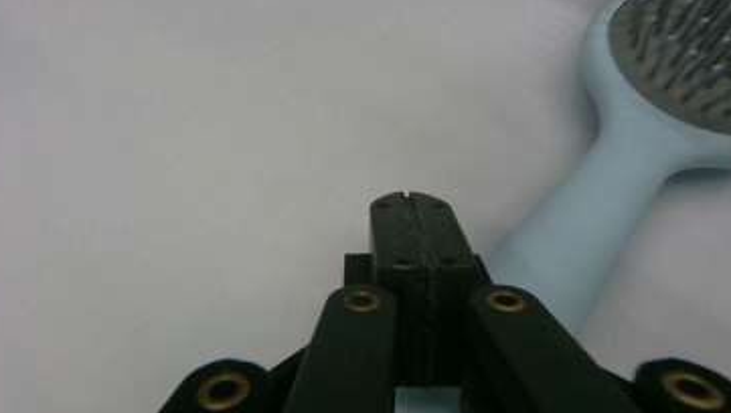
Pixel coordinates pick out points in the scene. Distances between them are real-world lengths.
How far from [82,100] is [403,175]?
124 millimetres

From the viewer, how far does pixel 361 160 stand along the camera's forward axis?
5.70 inches

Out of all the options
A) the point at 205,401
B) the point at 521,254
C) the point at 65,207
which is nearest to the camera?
the point at 205,401

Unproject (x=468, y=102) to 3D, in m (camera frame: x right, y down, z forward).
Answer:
(0.036, -0.037, 0.154)

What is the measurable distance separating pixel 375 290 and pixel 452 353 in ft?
0.06

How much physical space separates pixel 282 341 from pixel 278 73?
0.10 meters

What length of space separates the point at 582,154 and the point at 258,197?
4.14 inches

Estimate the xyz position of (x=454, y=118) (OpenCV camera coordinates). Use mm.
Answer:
(31, -30, 151)

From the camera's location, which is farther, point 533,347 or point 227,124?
point 227,124

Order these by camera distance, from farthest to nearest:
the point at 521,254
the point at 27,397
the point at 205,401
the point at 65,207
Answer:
the point at 65,207, the point at 27,397, the point at 521,254, the point at 205,401

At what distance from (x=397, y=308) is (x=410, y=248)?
12 millimetres

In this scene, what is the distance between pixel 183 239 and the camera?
0.14 metres

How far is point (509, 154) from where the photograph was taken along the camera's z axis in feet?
0.47

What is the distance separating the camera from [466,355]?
0.08 metres

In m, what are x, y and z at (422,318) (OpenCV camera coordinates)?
(0.010, 0.020, 0.078)

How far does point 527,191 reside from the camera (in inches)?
5.38

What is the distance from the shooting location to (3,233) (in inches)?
5.44

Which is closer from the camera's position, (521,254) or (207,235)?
(521,254)

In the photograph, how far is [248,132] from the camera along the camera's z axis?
0.500 ft

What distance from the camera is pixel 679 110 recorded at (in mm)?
122

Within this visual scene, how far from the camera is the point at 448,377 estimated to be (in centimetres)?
7.8

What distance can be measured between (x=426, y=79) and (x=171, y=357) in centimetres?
12.2

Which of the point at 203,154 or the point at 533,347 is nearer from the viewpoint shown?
the point at 533,347
